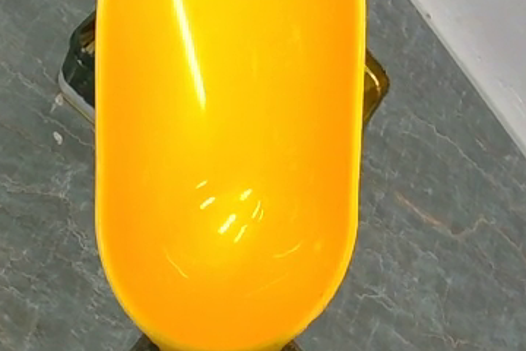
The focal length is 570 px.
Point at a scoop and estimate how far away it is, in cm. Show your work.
Position in the image: (231, 12)
Edge pixels: (103, 261), (348, 261)
Span in pixels = 348 - 103 = 245 px
Actual span ≈ 5.4 cm
Depth = focal length · actual span / span in pixels = 570 · 5.4 / 245 = 12.6 cm
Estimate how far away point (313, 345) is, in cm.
41.5
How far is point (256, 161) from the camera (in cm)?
12.6
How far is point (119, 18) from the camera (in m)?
0.127
